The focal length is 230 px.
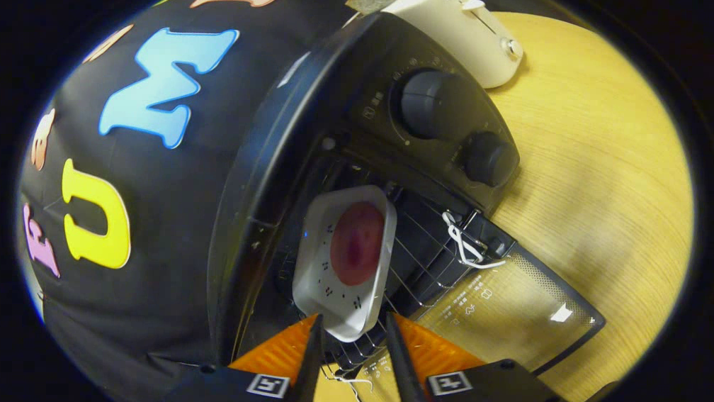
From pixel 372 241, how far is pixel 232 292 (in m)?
0.122

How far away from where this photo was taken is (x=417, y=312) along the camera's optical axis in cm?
17.0

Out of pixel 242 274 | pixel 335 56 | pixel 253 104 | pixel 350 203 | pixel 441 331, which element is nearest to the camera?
pixel 335 56

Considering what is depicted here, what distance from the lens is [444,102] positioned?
83mm

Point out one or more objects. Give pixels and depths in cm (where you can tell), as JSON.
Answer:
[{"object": "wire rack", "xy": [422, 247]}, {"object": "cream-coloured pop-up toaster", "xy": [465, 27]}, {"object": "white square dish", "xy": [312, 271], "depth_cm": 24.4}]

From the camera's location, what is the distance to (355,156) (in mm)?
91

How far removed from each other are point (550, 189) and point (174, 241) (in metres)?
0.683

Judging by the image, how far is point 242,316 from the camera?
103 millimetres

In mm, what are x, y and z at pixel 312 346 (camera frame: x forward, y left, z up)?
(93, 24, -85)

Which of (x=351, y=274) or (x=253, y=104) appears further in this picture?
(x=253, y=104)

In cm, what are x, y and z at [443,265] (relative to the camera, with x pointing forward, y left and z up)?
(16.6, -6.9, -5.8)

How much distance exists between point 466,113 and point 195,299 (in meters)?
0.728

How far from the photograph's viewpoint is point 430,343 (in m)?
0.091

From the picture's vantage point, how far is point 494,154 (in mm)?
110

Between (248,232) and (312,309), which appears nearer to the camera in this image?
(248,232)

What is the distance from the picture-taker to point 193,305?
0.463 meters

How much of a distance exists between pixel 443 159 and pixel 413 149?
23 mm

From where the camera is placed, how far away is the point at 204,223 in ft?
1.490
